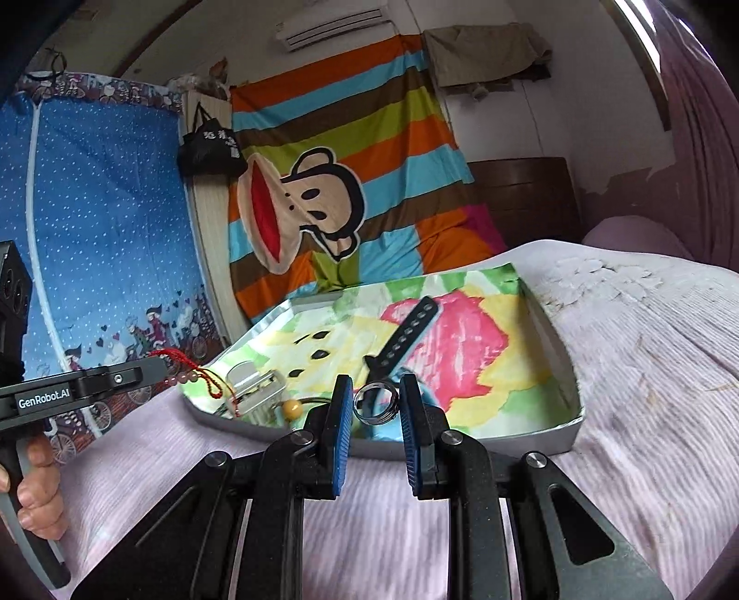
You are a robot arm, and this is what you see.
Relative to the camera, the spot at (475,117) sits at a depth of 1.26 m.
In this photo, of the spot at (190,152) and the spot at (230,311), the one closer to the camera is the spot at (190,152).
The estimated depth of the spot at (419,233) from the camera is 1.23 m.
